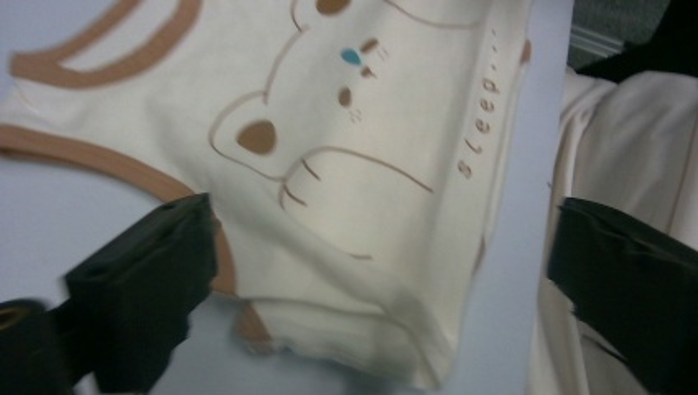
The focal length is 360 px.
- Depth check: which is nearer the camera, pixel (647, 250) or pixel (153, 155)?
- pixel (647, 250)
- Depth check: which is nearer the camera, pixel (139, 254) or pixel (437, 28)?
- pixel (139, 254)
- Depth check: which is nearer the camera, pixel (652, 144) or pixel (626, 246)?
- pixel (626, 246)
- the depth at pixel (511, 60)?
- 0.221 metres
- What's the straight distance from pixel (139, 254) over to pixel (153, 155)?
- 0.132 metres
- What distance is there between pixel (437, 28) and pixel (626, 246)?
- 0.201 metres
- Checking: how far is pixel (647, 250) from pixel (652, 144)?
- 0.194 metres
